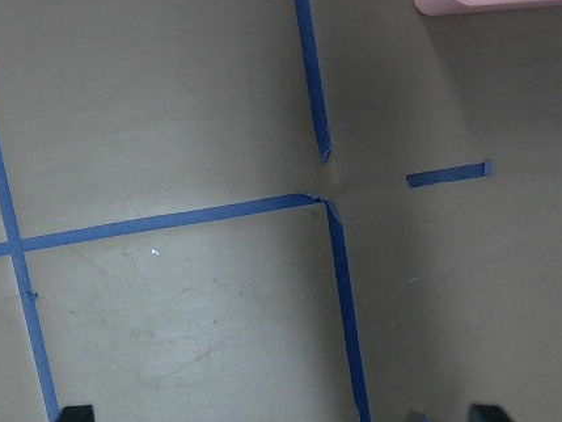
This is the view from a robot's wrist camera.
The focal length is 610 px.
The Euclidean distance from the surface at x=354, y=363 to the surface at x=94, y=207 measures two hundred thirty-one millimetres.
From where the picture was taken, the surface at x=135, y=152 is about four hundred forty millimetres away.
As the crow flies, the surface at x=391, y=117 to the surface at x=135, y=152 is one hundred eighty-eight millimetres.
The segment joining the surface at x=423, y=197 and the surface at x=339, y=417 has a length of one hundred eighty-three millimetres.
